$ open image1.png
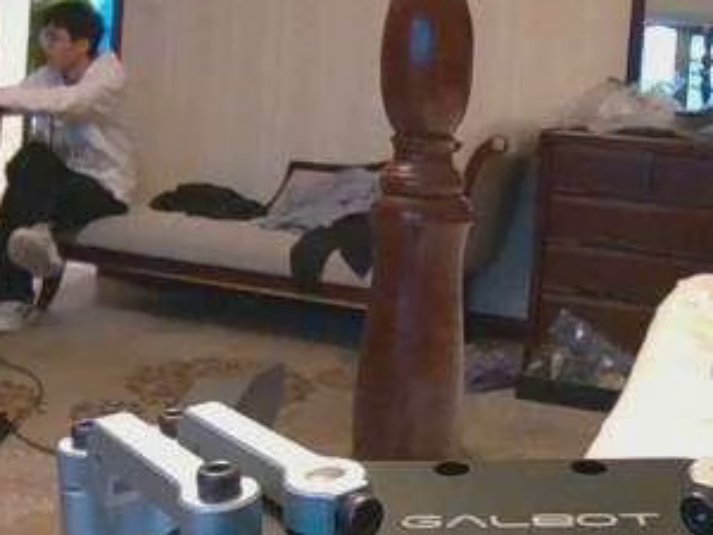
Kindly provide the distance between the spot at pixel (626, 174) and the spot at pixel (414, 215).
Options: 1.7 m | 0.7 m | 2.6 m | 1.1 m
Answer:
2.6 m
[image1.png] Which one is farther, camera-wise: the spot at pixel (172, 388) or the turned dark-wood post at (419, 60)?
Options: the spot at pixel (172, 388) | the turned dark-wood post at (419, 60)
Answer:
the spot at pixel (172, 388)
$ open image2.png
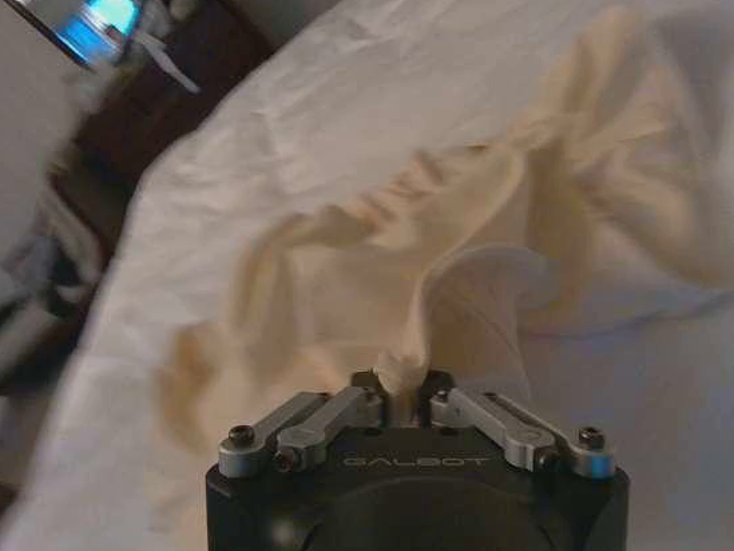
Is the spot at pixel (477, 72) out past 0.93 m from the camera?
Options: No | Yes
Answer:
No
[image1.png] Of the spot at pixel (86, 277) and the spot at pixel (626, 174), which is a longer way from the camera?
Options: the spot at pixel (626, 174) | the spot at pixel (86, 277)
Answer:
the spot at pixel (86, 277)
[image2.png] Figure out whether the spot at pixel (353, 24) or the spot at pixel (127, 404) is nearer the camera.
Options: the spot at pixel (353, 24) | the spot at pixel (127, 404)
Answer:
the spot at pixel (127, 404)
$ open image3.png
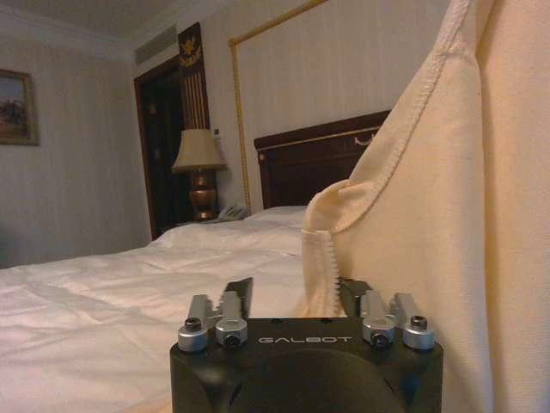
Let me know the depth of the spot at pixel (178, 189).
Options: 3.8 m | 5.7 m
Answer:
3.8 m
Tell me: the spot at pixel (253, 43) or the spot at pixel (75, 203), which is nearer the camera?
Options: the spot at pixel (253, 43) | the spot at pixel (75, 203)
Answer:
the spot at pixel (253, 43)
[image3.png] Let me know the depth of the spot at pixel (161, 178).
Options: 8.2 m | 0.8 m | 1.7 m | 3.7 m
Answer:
3.7 m
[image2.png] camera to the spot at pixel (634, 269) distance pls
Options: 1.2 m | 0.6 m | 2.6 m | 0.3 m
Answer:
0.3 m
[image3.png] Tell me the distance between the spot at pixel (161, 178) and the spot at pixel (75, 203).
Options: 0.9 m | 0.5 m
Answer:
0.9 m
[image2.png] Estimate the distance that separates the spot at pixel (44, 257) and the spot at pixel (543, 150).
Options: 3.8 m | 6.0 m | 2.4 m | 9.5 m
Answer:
3.8 m
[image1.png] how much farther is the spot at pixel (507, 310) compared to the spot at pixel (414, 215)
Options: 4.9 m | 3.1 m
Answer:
3.1 m
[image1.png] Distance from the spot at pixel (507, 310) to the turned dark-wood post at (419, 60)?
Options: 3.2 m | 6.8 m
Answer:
3.2 m
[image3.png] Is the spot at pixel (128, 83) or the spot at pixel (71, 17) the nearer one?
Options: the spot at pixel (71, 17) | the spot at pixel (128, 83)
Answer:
the spot at pixel (71, 17)
